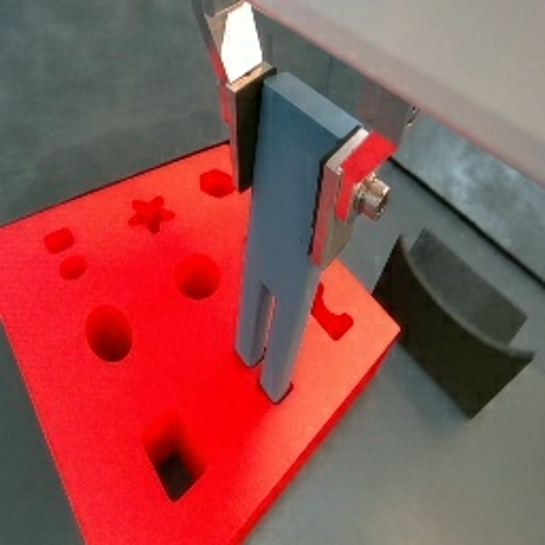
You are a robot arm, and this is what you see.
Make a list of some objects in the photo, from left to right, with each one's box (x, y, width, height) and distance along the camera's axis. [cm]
1. red shape sorter box: [0, 145, 398, 400]; 22.5 cm
2. black curved block: [373, 230, 159, 187]; 26.6 cm

